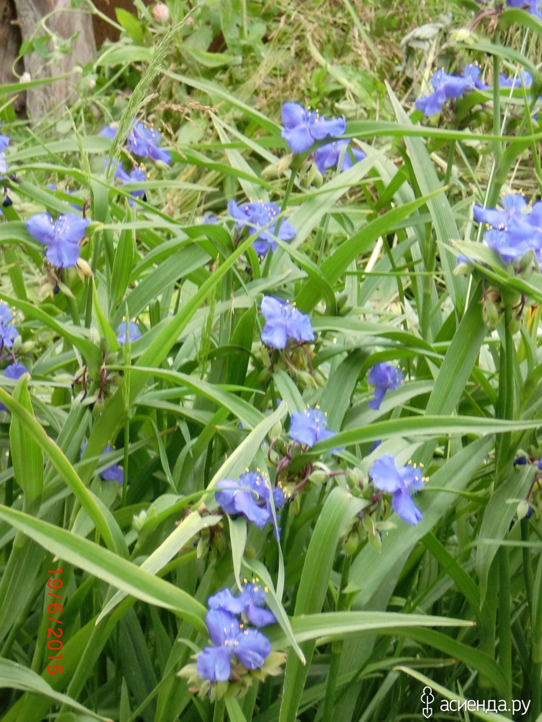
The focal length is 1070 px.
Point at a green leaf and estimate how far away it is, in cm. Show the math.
Pixel: (26, 452)
Edges: (19, 378), (32, 512)
Span in the image = √((32 − 19)² + (512 − 378)²) = 135 px
True span ≈ 8.9 cm
Depth = focal length × true span / span in the image = 1070 × 8.9 / 135 = 70.5 cm
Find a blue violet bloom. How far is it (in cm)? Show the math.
Pixel: (250, 497)
Edges: (216, 491), (283, 503)
Span in the image = √((283 − 216)² + (503 − 491)²) = 68 px
True span ≈ 4.1 cm
Depth = focal length × true span / span in the image = 1070 × 4.1 / 68 = 64.5 cm
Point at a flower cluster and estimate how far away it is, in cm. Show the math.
Pixel: (235, 632)
Edges: (214, 681), (256, 579)
Span in the image = √((256 − 214)² + (681 − 579)²) = 110 px
True span ≈ 6.4 cm
Depth = focal length × true span / span in the image = 1070 × 6.4 / 110 = 62.3 cm
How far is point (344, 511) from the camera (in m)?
0.662
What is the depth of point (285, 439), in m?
0.699
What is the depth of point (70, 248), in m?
0.734
